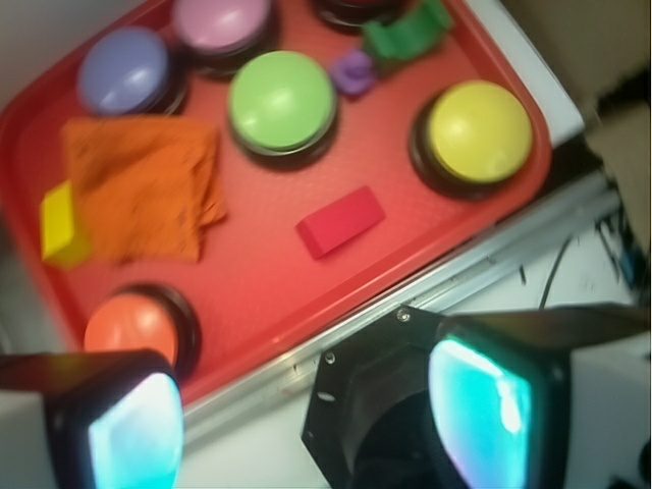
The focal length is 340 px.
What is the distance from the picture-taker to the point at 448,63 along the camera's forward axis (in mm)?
265

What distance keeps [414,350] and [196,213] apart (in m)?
0.18

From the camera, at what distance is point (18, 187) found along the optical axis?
27.5 centimetres

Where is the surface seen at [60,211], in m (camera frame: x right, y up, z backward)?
(-0.200, 0.031, -0.258)

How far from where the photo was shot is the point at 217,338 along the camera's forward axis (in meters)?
0.26

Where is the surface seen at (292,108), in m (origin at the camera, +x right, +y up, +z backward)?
(-0.012, 0.099, -0.234)

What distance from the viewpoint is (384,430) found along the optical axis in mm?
180

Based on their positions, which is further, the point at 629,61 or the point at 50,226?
the point at 50,226

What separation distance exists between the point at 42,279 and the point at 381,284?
0.27 meters

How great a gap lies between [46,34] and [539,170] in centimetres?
41.9

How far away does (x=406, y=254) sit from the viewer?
250 millimetres

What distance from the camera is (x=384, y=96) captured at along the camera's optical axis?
266mm

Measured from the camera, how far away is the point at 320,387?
0.782 feet

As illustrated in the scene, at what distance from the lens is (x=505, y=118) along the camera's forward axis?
227mm

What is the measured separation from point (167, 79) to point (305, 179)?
128 millimetres

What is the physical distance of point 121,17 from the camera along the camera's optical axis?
0.27 metres

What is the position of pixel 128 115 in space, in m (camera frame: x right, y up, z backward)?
(-0.135, 0.100, -0.243)

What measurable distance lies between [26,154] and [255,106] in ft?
0.72
